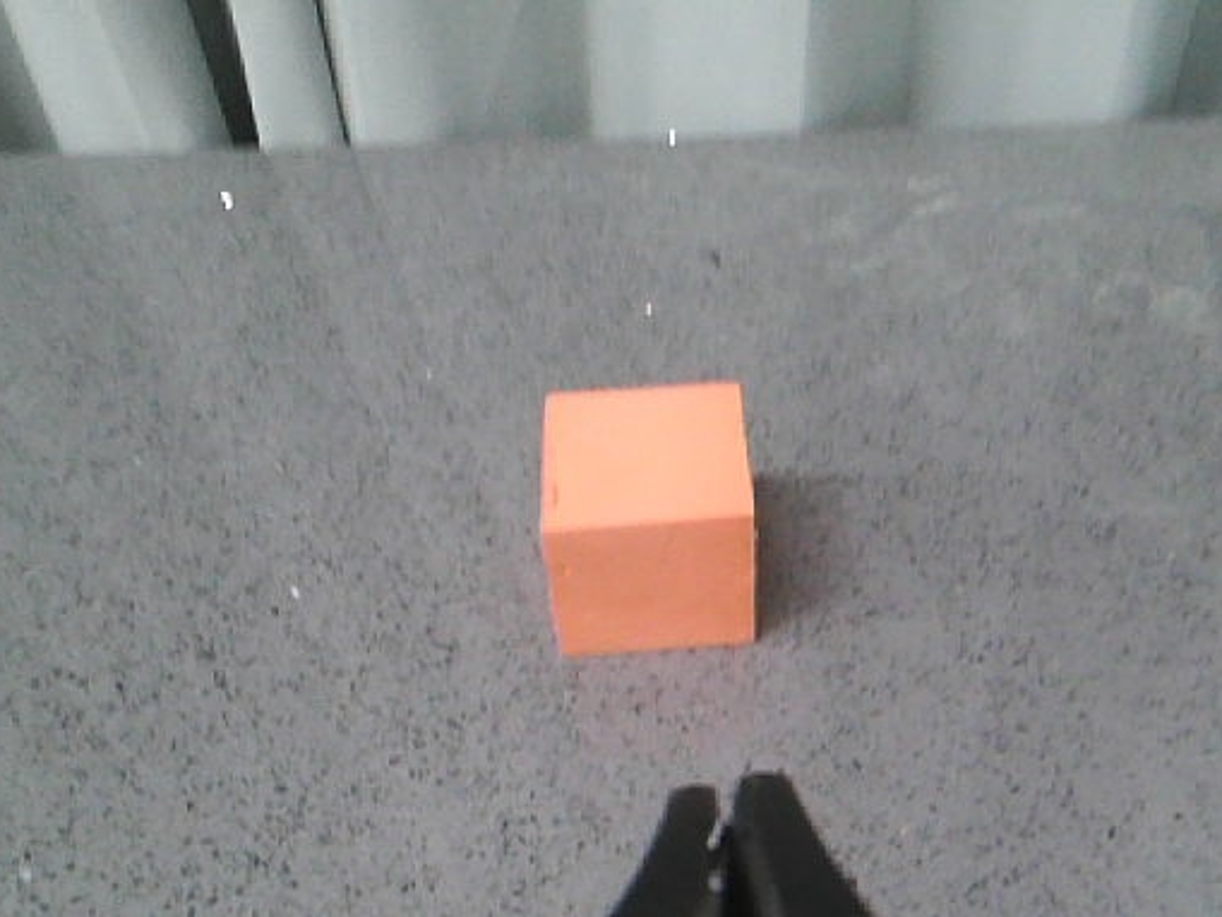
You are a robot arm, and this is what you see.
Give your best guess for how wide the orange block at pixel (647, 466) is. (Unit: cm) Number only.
5.9
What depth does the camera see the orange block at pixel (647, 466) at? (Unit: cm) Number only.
34.3
